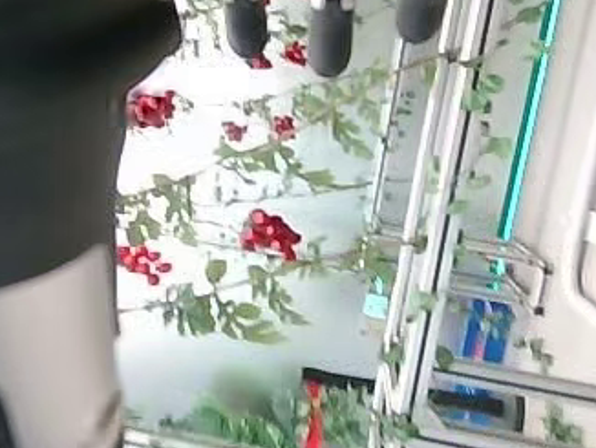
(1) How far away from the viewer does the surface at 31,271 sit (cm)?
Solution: Around 6.6 centimeters.
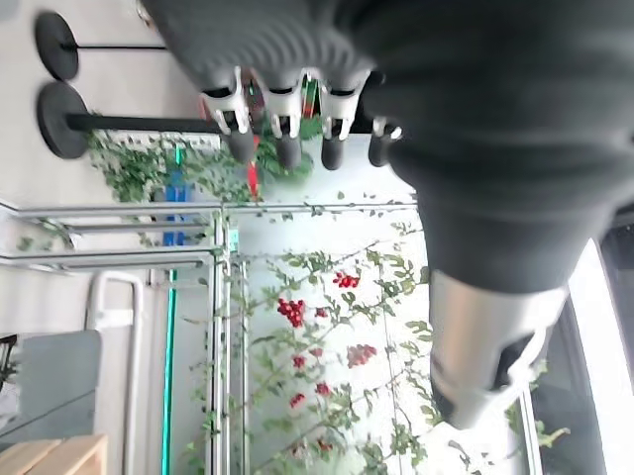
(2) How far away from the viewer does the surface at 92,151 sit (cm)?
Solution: Around 152.8 centimeters.
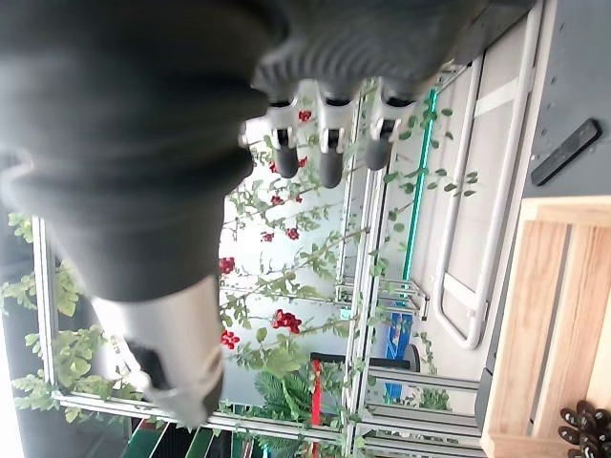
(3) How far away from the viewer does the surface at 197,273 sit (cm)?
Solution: Around 7.0 centimeters.
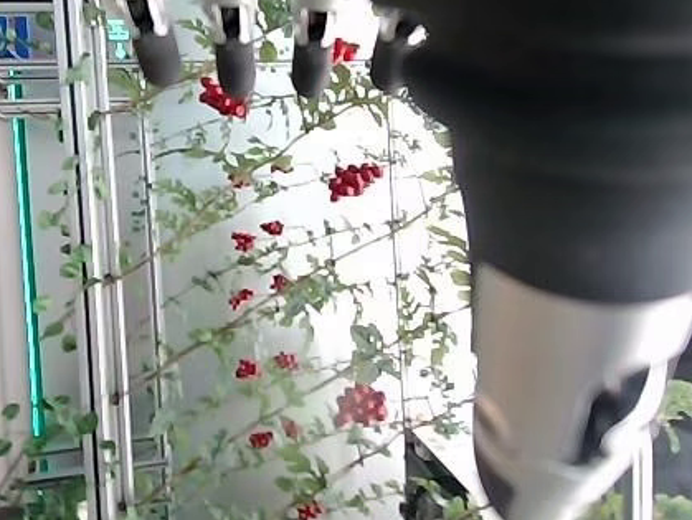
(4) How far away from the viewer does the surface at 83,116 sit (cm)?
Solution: Around 81.6 centimeters.
